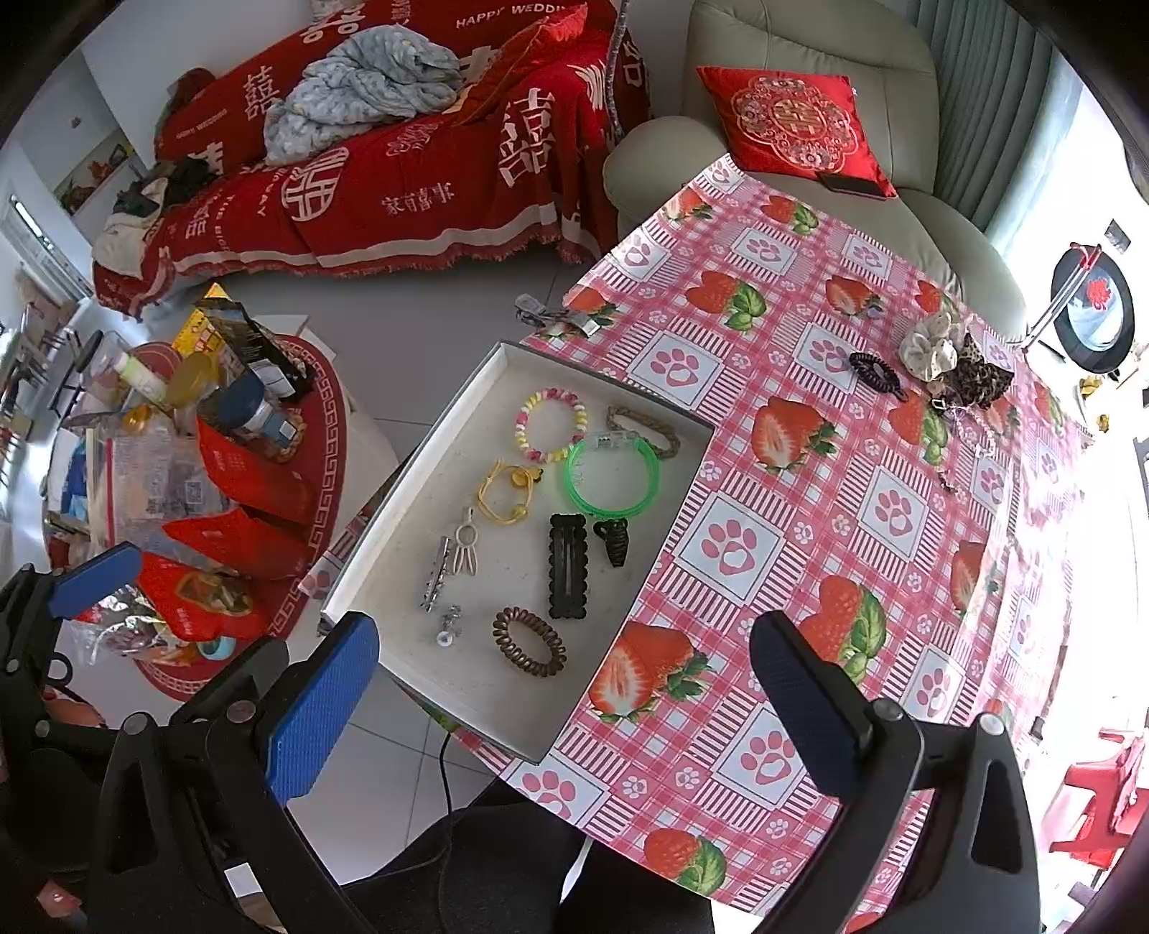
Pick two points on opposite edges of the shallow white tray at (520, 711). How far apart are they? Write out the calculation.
Real size ≈ 21.5 cm
Edge pixels: (403, 473), (633, 601)
Size in the image = √((633 - 403)² + (601 - 473)²) = 263 px
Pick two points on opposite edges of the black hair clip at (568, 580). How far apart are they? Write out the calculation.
Real size ≈ 7.9 cm
Edge pixels: (568, 515), (568, 618)
Size in the image = 618 - 515 = 103 px
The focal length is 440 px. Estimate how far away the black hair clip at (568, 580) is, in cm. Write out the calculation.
Depth = focal length · real size / size in the image = 440 · 7.9 / 103 = 33.7 cm
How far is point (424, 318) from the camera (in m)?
1.174
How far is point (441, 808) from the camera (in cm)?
74.4
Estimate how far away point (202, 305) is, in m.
0.489
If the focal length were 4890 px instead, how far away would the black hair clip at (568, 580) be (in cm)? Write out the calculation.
Depth = focal length · real size / size in the image = 4890 · 7.9 / 103 = 375.1 cm
